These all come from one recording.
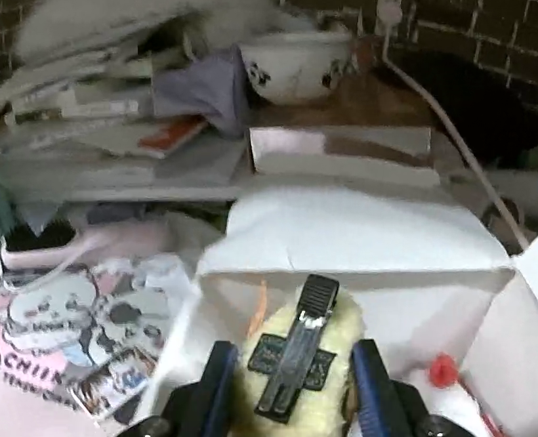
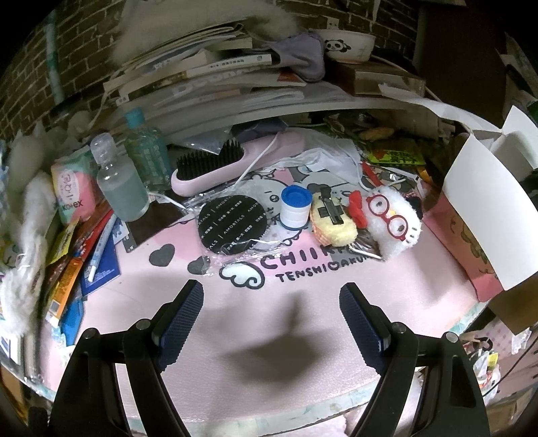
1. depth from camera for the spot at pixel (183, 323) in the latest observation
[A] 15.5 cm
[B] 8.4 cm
B
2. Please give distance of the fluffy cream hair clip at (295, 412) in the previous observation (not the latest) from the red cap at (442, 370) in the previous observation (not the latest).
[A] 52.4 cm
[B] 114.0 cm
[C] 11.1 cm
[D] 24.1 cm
C
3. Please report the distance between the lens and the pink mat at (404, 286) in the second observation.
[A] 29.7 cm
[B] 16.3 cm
B
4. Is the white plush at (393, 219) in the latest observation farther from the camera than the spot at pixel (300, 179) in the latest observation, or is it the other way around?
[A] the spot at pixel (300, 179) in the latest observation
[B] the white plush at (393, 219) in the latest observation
A
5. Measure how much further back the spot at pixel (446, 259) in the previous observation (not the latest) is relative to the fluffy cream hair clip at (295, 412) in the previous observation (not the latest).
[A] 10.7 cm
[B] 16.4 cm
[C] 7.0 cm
C
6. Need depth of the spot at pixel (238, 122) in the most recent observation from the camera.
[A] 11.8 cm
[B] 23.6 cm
B
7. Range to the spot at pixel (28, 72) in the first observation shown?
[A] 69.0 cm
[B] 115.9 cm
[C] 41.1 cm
C
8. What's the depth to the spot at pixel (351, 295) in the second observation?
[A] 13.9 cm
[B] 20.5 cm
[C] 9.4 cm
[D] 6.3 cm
C
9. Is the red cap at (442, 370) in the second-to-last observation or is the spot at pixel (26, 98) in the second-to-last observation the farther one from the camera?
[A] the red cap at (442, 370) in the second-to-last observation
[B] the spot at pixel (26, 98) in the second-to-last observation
B
